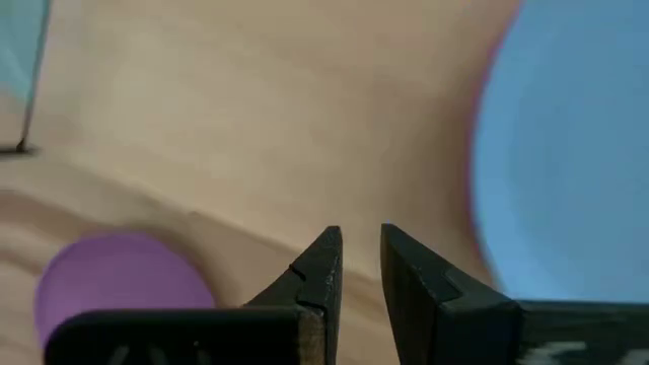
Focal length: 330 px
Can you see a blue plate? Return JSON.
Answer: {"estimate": true}
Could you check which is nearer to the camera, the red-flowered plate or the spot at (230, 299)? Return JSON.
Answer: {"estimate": null}
